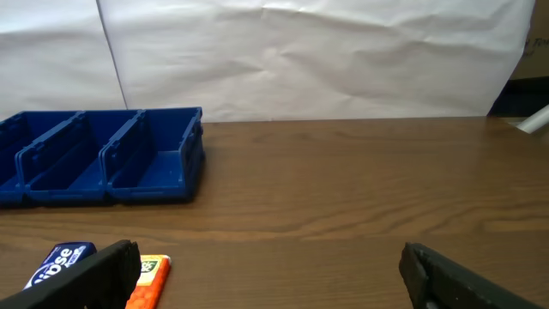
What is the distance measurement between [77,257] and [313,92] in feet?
1.574

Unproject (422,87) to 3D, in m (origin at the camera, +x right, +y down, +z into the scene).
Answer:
(0.318, -0.149, 0.595)

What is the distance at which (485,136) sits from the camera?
0.552 m

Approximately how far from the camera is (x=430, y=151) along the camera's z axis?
50.2 cm

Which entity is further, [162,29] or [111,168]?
[162,29]

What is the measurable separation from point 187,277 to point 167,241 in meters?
0.060

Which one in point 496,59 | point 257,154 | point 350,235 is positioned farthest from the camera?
point 496,59

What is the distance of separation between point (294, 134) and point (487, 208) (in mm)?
333

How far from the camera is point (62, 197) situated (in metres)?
0.352

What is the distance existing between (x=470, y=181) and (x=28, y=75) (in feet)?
2.627

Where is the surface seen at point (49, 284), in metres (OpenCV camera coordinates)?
(-0.051, 0.029, 0.063)

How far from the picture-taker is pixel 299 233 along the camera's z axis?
33.1 centimetres

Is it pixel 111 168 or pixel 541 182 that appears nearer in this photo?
pixel 111 168

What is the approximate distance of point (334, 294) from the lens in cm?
26.3

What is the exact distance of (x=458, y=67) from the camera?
0.576 metres

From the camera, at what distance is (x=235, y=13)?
49.1cm

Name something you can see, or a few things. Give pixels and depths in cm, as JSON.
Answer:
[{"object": "tray", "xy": [147, 179], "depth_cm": 42.4}, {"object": "blue bar", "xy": [58, 259], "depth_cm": 25.8}, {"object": "white backdrop", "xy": [299, 59], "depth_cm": 54.8}, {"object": "orange candy", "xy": [154, 270], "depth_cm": 26.9}]

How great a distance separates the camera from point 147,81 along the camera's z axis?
0.545 m
